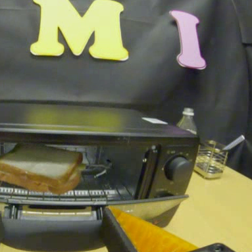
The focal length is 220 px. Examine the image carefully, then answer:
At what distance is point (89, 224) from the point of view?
0.439 feet

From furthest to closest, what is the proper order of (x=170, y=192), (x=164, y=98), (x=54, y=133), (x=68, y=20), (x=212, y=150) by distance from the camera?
1. (x=164, y=98)
2. (x=68, y=20)
3. (x=212, y=150)
4. (x=170, y=192)
5. (x=54, y=133)

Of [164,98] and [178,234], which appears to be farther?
[164,98]

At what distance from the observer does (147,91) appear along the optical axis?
77.0 cm

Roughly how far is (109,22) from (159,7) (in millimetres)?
272

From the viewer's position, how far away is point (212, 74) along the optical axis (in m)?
0.906

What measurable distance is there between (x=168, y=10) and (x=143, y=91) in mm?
462

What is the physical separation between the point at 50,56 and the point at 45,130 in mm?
522

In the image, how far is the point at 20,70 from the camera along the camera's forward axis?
59.4 cm

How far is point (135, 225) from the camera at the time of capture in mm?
124

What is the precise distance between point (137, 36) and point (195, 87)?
32.5cm

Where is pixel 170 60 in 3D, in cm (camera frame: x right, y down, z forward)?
(18.7, -28.6, 79.8)

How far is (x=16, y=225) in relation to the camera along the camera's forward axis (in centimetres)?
11.7

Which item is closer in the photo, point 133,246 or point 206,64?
point 133,246

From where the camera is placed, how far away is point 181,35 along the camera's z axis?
31.98 inches

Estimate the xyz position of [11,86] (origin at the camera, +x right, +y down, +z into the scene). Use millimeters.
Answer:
(-343, -146, 586)

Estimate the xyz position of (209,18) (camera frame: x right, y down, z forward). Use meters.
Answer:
(0.474, -0.595, 0.892)

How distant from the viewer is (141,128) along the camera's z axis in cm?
27.6

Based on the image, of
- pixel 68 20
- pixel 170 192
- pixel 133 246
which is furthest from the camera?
pixel 68 20

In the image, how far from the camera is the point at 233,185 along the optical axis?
536mm

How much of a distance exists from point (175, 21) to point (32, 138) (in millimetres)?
870

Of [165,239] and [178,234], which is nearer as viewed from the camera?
[165,239]

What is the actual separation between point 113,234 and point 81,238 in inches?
1.14
